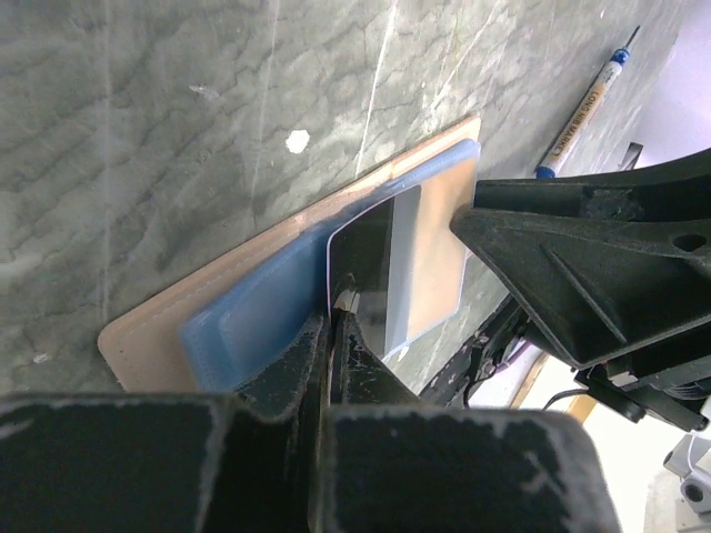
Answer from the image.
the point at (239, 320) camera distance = 0.117 metres
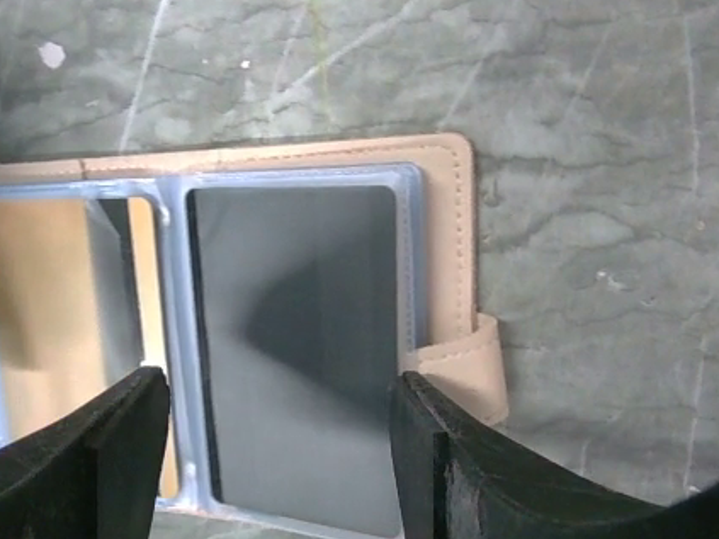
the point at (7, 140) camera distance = 0.182 metres
